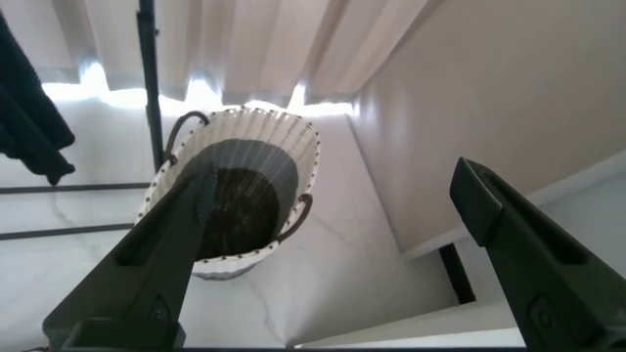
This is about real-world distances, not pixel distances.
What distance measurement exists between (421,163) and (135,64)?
1132 mm

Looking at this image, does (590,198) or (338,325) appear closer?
(590,198)

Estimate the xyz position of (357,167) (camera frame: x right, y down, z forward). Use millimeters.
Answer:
(226, -32, 1538)

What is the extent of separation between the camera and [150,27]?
49.9 centimetres

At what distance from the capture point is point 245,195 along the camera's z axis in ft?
3.67

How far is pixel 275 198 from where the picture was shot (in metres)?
1.10

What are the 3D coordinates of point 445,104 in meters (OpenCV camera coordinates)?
(0.514, -0.268, 1.204)

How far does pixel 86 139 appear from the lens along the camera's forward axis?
1111mm

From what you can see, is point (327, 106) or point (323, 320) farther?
point (327, 106)

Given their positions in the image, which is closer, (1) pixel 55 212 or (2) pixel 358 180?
(1) pixel 55 212

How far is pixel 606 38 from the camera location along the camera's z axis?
0.77 meters

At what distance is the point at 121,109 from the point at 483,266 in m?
1.51

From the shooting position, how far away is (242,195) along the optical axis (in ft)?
3.67

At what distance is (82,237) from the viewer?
98.0 cm

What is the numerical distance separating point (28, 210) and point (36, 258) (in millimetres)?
158

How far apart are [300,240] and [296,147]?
42.6cm

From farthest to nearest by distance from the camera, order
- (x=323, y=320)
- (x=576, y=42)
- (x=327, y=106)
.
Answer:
(x=327, y=106) > (x=323, y=320) > (x=576, y=42)

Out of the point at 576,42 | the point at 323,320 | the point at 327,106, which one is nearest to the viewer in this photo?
the point at 576,42

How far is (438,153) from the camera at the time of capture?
1.24 metres

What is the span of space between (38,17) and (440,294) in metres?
1.75

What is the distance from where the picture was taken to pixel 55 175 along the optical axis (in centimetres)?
68.8

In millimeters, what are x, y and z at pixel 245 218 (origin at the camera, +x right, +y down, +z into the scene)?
(-230, 155, 1111)

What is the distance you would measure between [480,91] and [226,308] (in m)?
1.13
